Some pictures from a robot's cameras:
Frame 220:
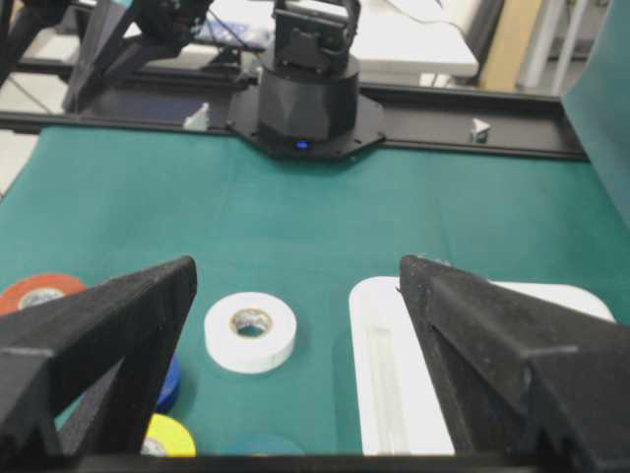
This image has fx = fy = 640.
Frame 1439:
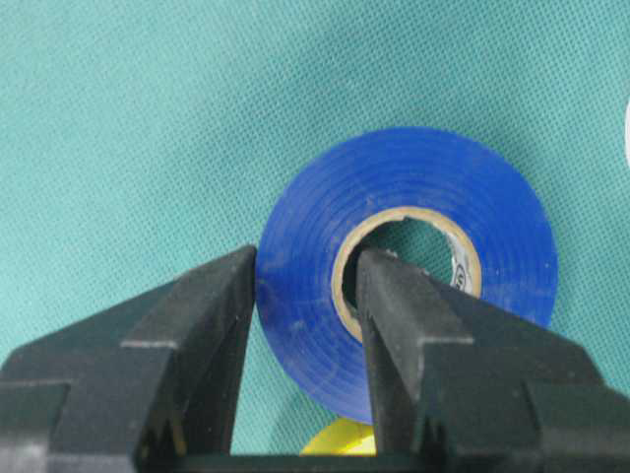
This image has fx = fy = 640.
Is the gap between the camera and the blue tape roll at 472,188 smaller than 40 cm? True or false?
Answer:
true
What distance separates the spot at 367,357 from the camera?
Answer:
roughly 14.1 cm
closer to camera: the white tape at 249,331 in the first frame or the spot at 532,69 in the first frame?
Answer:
the white tape at 249,331 in the first frame
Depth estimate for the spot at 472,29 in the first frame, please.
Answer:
roughly 242.2 cm
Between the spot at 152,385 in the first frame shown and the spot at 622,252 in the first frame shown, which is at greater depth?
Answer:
the spot at 622,252 in the first frame shown
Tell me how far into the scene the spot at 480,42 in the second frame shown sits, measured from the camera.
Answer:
roughly 16.2 cm
